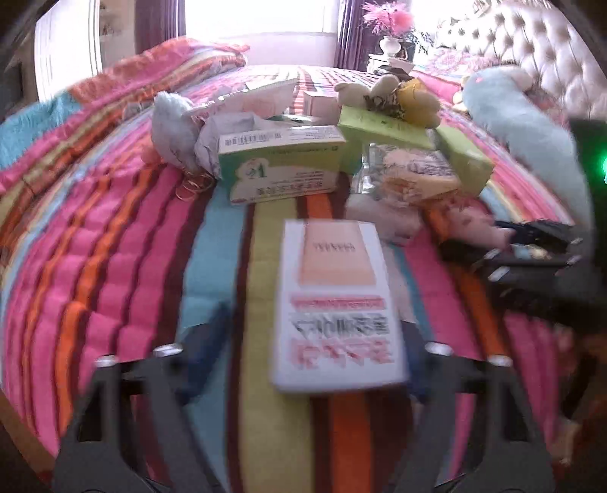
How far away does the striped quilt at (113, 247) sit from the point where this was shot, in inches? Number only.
5.3

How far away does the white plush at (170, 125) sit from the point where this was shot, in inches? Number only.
6.1

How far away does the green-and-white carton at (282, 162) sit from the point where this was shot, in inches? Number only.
6.0

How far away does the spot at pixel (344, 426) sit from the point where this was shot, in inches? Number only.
3.1

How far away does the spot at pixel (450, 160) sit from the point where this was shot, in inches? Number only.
6.9

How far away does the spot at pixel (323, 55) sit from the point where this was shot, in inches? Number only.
77.1

